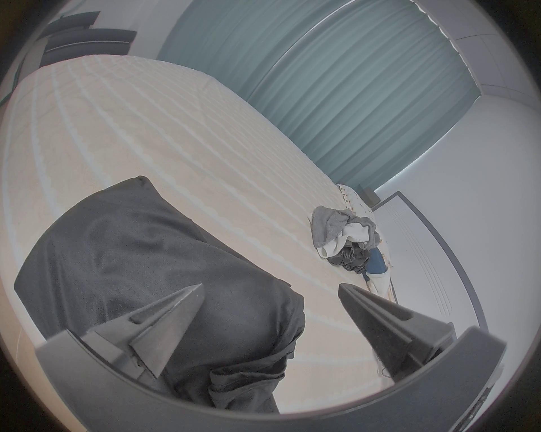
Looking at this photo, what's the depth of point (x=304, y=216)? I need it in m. 0.434m
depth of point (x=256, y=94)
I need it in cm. 122.5cm
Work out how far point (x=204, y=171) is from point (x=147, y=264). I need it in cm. 19.9cm
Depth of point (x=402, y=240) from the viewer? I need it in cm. 82.0cm
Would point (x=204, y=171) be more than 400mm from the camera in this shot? no
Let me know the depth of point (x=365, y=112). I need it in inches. 42.3in
